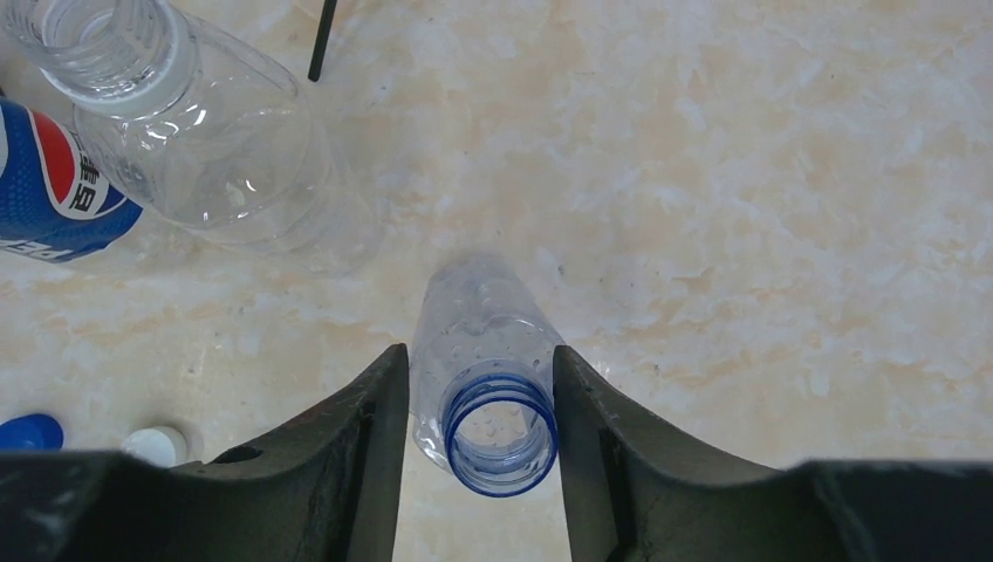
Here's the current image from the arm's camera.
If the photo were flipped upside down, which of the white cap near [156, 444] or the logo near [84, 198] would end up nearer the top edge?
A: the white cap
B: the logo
A: the white cap
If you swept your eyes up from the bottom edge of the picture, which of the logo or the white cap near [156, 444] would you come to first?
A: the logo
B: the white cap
B: the white cap
